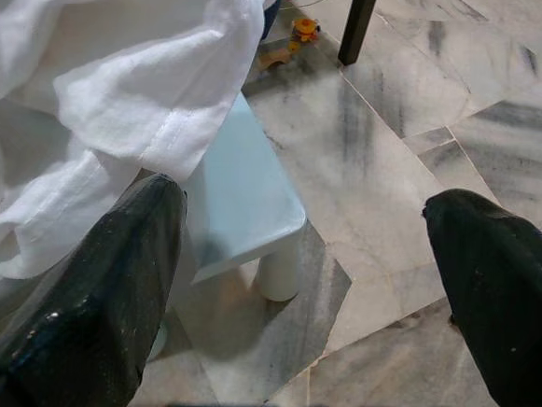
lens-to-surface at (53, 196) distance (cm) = 12.8
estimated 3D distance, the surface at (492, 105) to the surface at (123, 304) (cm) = 111.4
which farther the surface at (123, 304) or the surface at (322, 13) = surface at (322, 13)
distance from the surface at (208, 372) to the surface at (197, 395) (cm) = 3.7
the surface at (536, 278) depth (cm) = 6.3
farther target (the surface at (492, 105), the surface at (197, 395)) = surface at (492, 105)
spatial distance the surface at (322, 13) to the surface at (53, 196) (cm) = 111.1
